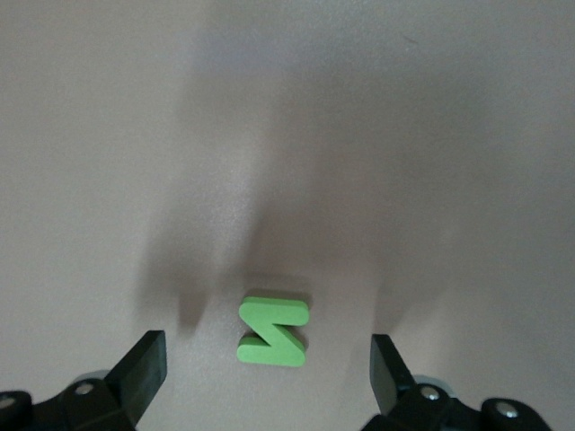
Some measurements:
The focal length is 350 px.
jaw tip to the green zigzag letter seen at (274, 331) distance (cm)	1.2
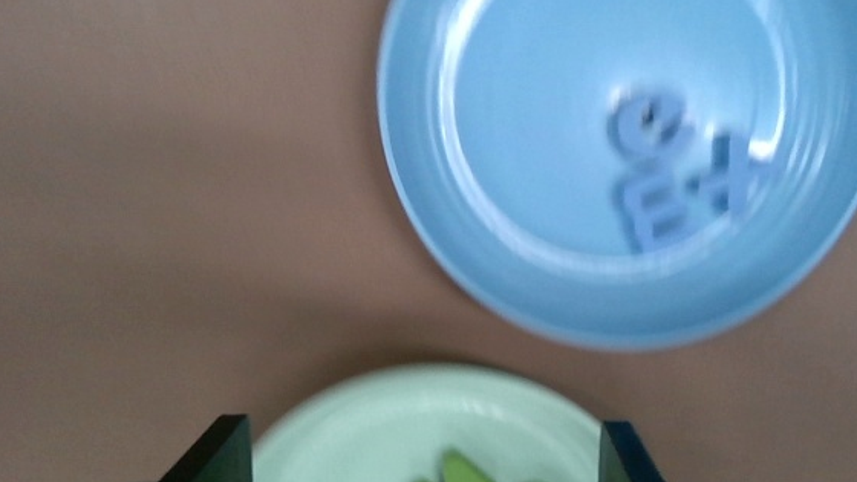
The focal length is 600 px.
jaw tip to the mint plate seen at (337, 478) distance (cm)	12.2
